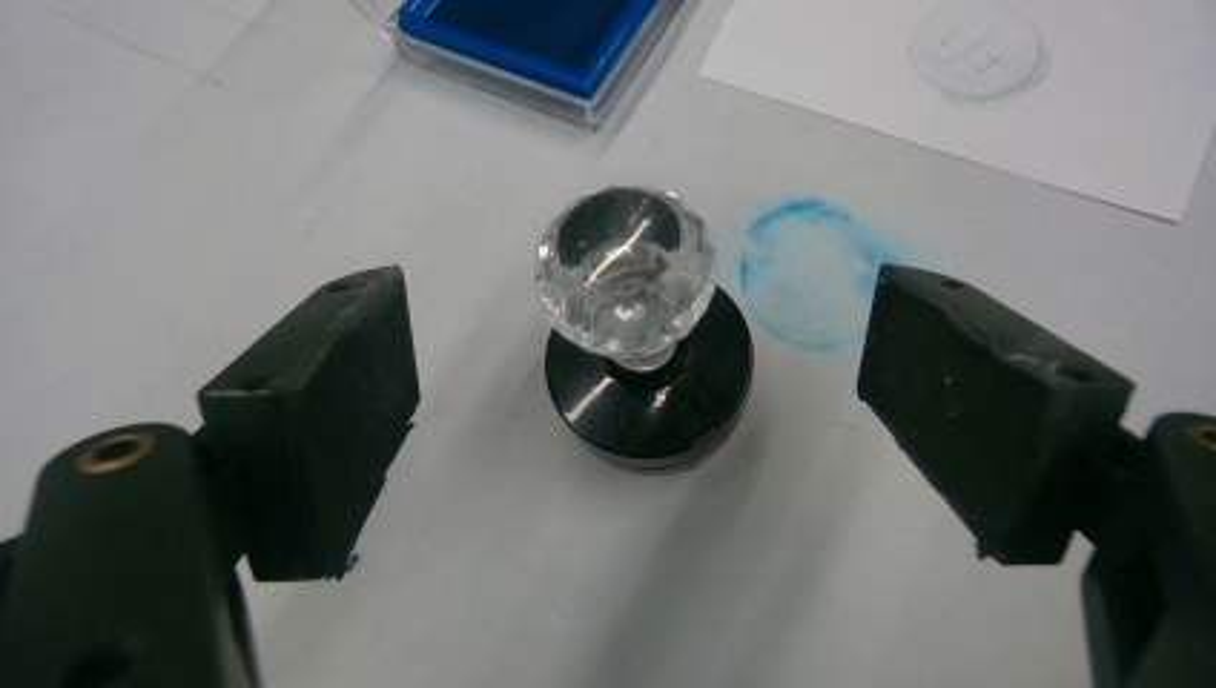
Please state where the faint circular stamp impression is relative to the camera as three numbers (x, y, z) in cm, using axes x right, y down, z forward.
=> (12.1, -9.9, 20.4)
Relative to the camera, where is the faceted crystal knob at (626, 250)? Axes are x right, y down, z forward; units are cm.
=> (0.3, -1.7, 11.4)
